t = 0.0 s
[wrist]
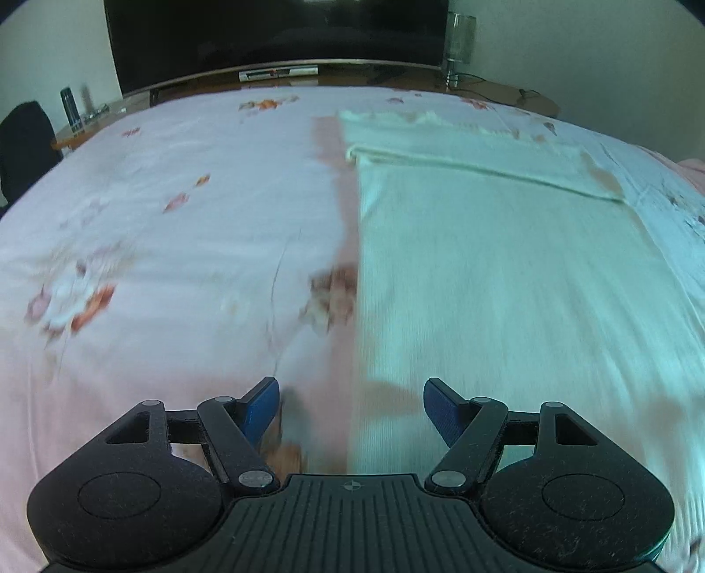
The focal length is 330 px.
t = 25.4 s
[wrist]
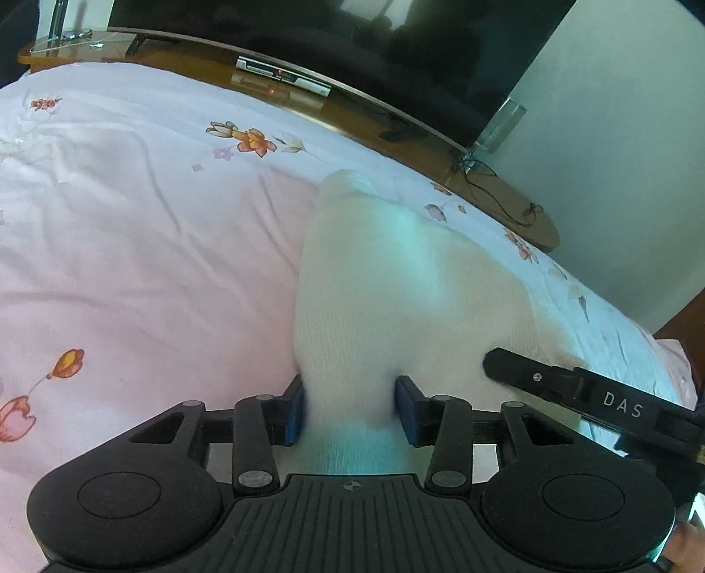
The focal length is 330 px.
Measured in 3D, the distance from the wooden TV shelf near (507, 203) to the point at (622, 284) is 103 centimetres.
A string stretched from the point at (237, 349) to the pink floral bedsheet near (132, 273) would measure 7 centimetres.
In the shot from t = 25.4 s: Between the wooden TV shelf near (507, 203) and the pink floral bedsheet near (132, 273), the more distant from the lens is the wooden TV shelf.
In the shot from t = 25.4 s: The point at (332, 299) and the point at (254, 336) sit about 5 centimetres from each other.
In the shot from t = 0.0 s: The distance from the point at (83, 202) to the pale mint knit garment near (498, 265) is 45 centimetres.
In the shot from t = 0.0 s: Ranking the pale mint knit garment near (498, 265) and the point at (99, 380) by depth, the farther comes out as the pale mint knit garment near (498, 265).
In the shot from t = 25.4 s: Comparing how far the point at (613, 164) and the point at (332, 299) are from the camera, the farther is the point at (613, 164).
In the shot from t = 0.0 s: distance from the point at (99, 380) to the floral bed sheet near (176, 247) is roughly 12 centimetres
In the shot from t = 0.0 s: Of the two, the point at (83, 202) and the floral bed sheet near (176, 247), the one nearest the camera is the floral bed sheet near (176, 247).
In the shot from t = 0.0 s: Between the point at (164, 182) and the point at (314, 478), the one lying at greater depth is the point at (164, 182).
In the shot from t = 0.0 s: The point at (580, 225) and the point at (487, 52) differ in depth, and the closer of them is the point at (580, 225).
